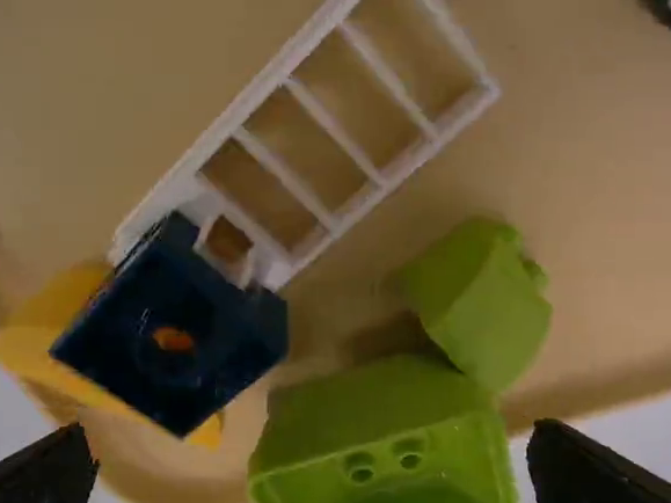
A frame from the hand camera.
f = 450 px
[request] How far must I translate sideways so my jaws align with the dark blue block at pixel column 175, row 326? Give it in cm.
[reply] 2.7 to the left
[request] how far do I still have to push forward to be even with the dark blue block at pixel column 175, row 326
Give it in cm.
[reply] 0.7
[request] For alignment with the dark blue block at pixel column 175, row 326, how much vertical motion in the tool frame does the gripper need? Give it in cm.
[reply] 2.5 up
